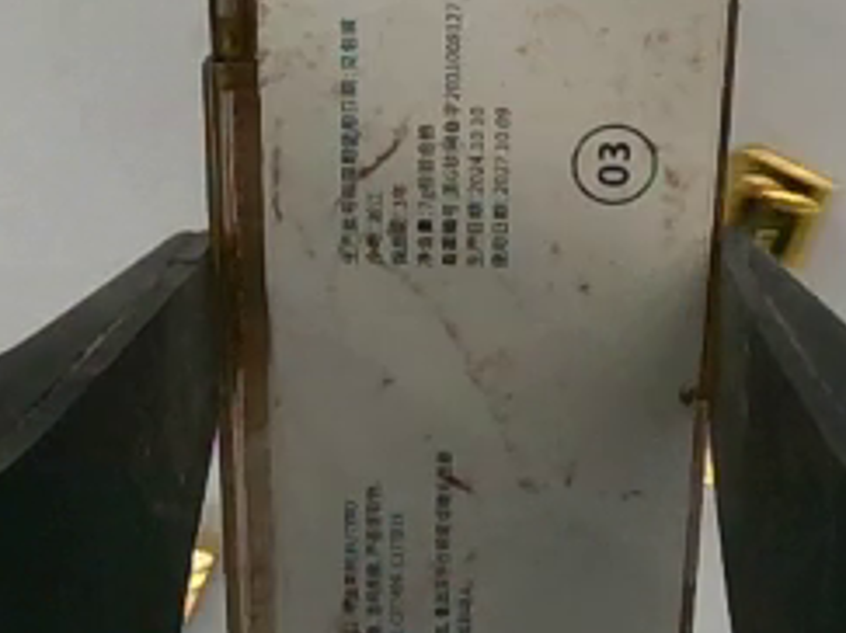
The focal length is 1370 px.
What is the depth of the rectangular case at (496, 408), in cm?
14.3
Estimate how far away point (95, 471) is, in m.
0.10
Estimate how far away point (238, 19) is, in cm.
13.1
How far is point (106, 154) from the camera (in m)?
0.32
